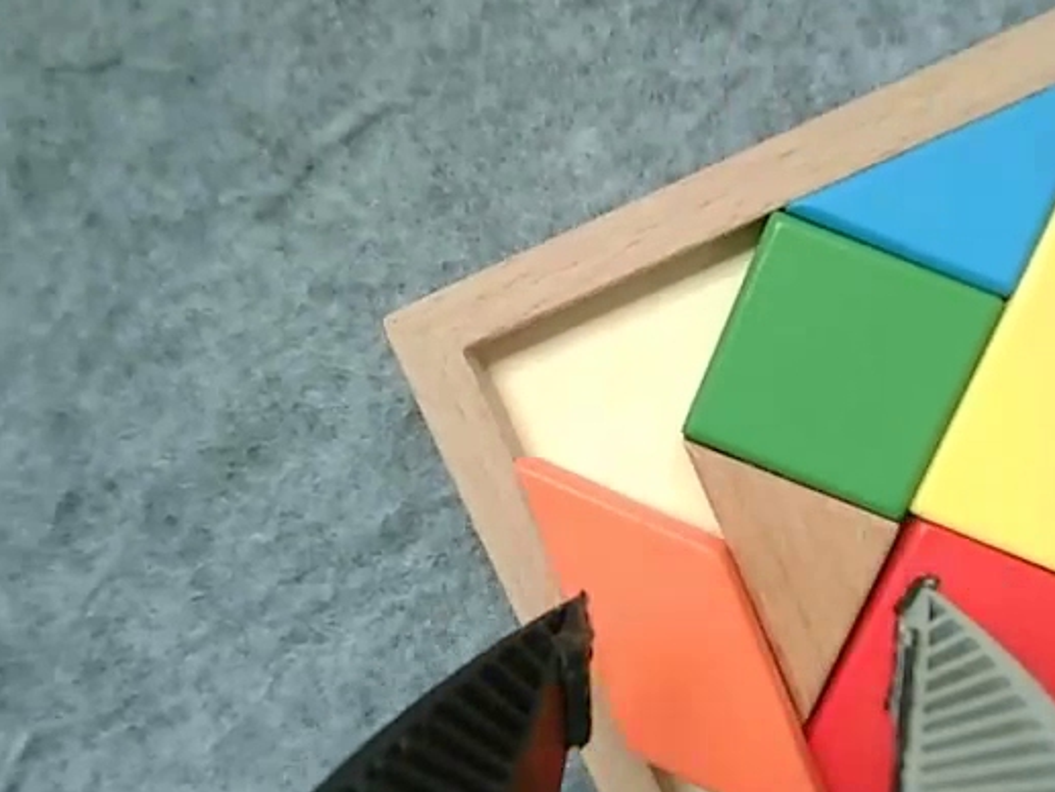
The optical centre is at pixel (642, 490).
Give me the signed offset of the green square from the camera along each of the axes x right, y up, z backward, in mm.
(29, 19, -132)
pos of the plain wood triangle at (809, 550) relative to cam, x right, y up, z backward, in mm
(25, -9, -138)
